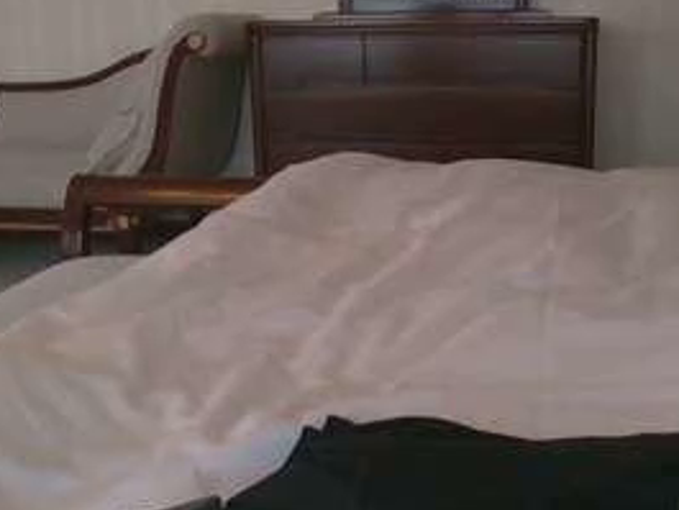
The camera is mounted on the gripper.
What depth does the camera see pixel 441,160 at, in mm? It's roughly 3332 millimetres from the lens.
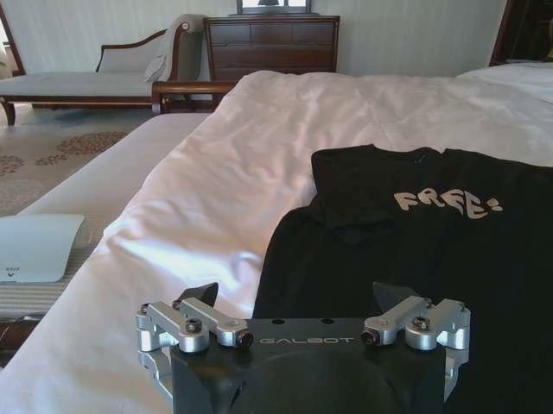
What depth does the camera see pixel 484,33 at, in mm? It's roughly 3170 millimetres from the lens.
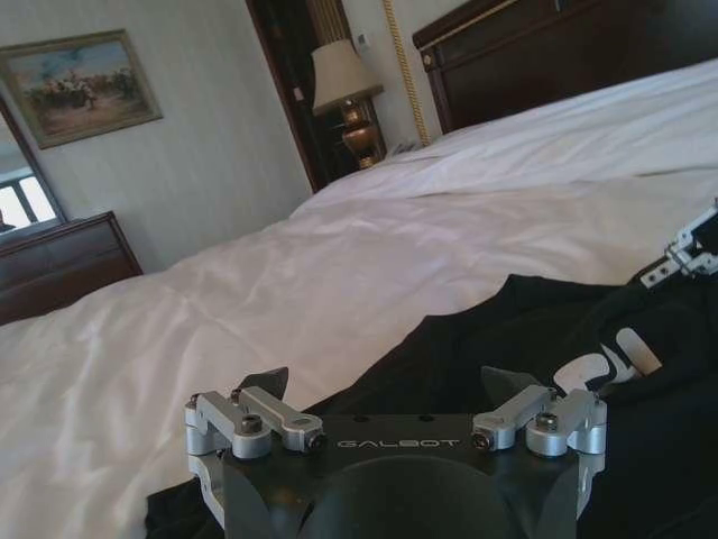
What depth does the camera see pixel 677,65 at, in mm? It's roughly 1391 millimetres from the lens.
